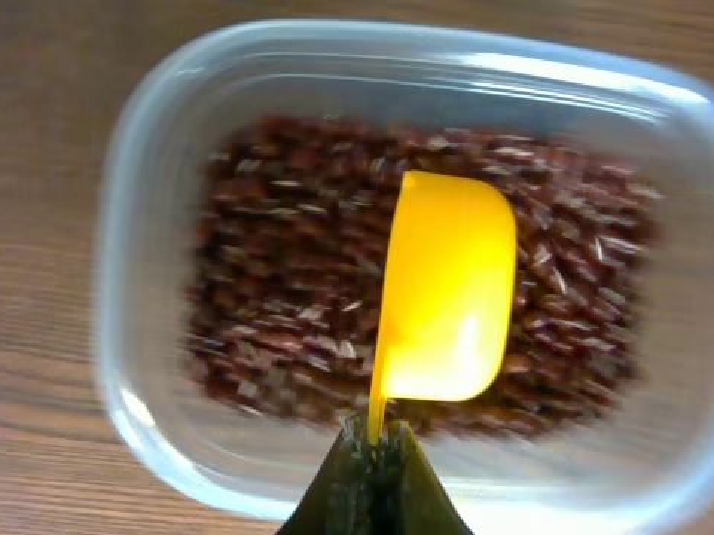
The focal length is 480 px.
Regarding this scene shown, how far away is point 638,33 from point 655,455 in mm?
169

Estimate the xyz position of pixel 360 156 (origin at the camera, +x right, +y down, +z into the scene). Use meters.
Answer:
(0.002, -0.042, 0.183)

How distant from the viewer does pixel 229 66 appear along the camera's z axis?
0.603ft

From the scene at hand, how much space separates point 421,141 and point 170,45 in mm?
101

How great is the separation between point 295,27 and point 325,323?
0.111 meters

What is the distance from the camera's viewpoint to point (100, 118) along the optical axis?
0.605 ft

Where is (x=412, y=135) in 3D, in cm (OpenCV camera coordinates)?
(2.1, -5.0, 18.3)

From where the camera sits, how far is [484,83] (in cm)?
18.3

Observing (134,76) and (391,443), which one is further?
(134,76)

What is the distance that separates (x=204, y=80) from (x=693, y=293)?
0.209 metres

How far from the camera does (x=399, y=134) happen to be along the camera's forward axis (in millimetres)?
183

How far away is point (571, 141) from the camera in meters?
0.184

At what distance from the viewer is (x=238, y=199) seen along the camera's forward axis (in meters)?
0.183

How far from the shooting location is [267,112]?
18.5 centimetres

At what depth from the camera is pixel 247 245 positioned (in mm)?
182

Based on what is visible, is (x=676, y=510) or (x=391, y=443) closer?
(x=391, y=443)

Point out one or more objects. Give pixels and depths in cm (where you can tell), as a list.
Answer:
- beans [275, 297]: 18.2 cm
- yellow scoop [444, 290]
- clear tub [149, 431]
